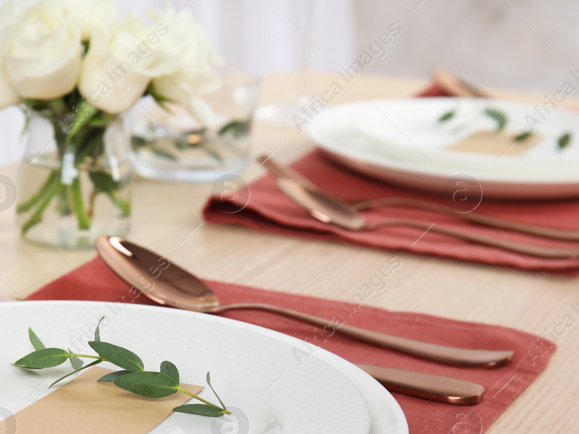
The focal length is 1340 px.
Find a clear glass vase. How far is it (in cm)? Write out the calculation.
Pixel: (72, 180)
Edges: (72, 247), (75, 115)
Size in pixels = sqrt((75 - 72)^2 + (247 - 115)^2) = 132 px
Real size: about 7.9 cm
Distance from the camera = focal length * real size / size in pixels = 1340 * 7.9 / 132 = 80.2 cm
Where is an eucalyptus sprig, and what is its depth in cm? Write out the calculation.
Pixel: (125, 375)
Edges: (32, 345), (229, 412)
Size in pixels = sqrt((229 - 32)^2 + (412 - 345)^2) = 208 px
Real size: about 8.3 cm
Distance from the camera = focal length * real size / size in pixels = 1340 * 8.3 / 208 = 53.5 cm
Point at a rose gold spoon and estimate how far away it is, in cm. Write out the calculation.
Pixel: (202, 299)
Edges: (99, 255), (504, 362)
Size in pixels = sqrt((504 - 99)^2 + (362 - 255)^2) = 419 px
Real size: about 21.4 cm
Distance from the camera = focal length * real size / size in pixels = 1340 * 21.4 / 419 = 68.4 cm
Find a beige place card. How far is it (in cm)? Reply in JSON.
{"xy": [67, 430], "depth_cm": 50.4}
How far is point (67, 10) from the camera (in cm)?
74.7
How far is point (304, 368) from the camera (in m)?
0.541
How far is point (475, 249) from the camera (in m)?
0.796
